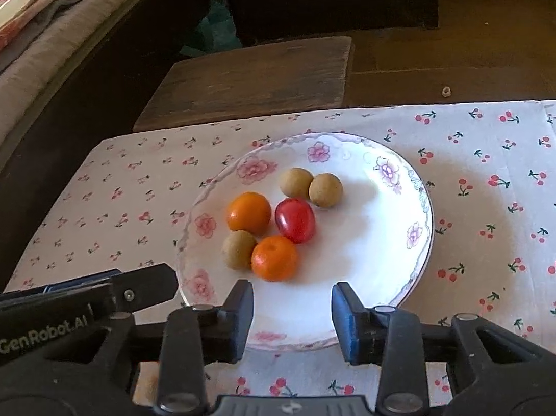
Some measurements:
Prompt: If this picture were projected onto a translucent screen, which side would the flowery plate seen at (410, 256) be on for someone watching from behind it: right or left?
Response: left

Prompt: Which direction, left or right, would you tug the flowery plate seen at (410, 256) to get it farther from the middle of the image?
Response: right

